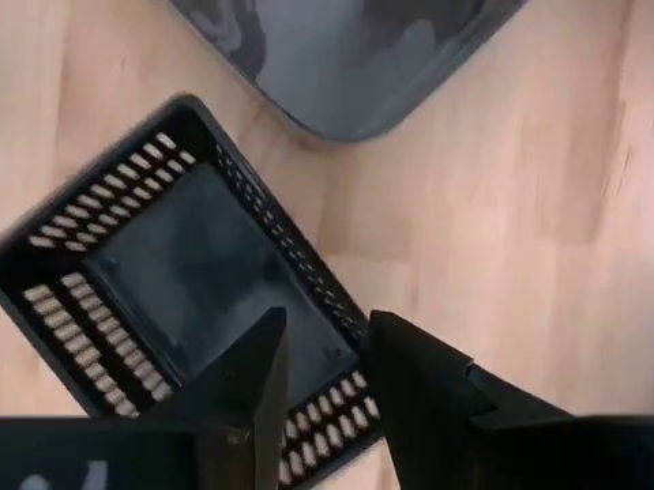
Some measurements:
1. What forward advance puts the fingertips level with the black basket seen at (150, 260)?
1) 11 centimetres 2) 4 centimetres 3) 7 centimetres 4) 3 centimetres
1) 11 centimetres
2. Please say if the black basket seen at (150, 260) is on the left or right of the tool.
1) right 2) left
2) left
